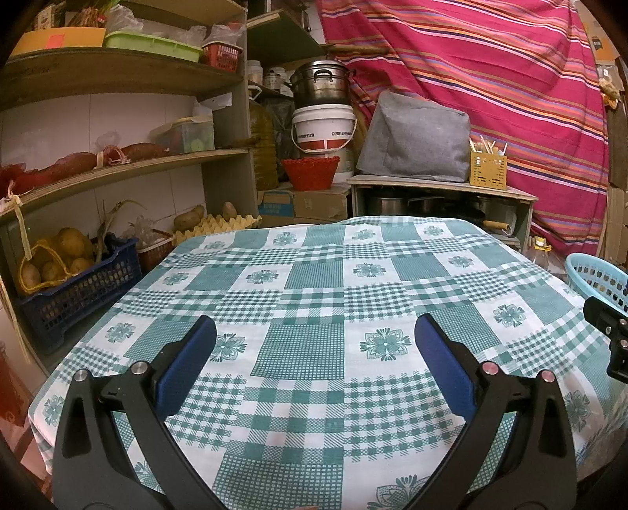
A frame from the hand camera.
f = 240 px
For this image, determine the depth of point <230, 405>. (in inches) It's roughly 6.1 in from the lens.
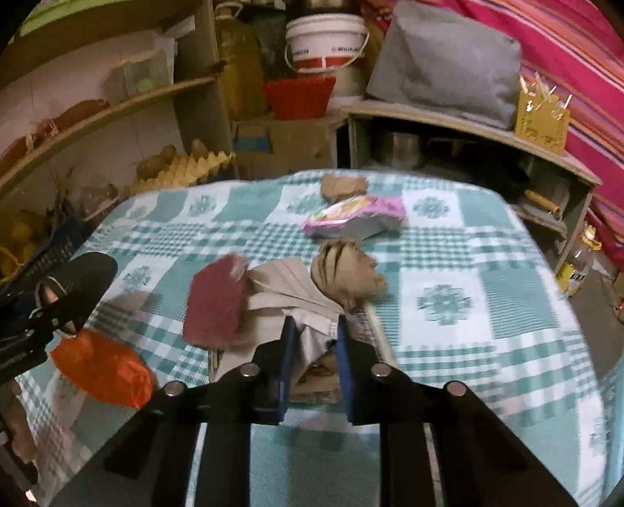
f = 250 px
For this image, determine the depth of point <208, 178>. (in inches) It's roughly 25.3 in from the lens.
